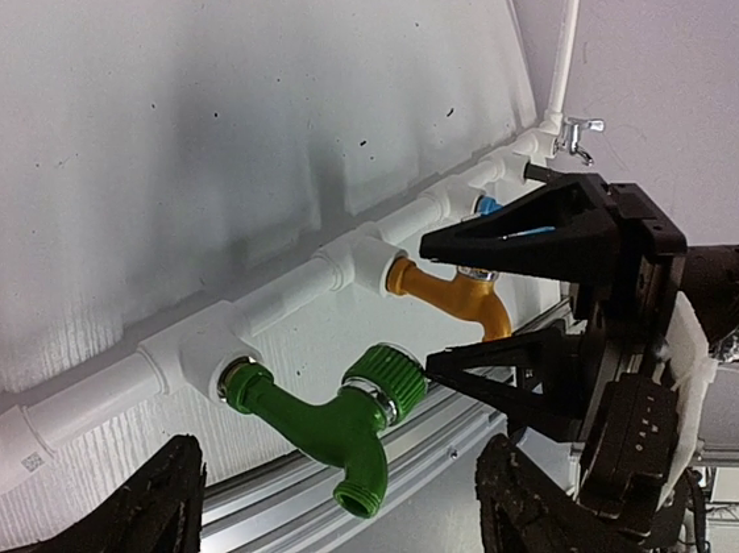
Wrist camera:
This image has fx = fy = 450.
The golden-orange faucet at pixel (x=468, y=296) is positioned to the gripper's right.
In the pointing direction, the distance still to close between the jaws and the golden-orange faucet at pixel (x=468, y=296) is 173 millimetres.
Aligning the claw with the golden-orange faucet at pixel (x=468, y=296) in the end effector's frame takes 79 millimetres right and 73 millimetres down.
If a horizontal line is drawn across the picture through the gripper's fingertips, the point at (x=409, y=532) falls below it.
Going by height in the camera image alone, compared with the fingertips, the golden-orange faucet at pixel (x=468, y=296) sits higher.
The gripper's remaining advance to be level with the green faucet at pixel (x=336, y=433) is 63 millimetres.
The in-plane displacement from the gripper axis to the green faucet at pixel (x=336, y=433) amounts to 4 millimetres left and 70 millimetres down.
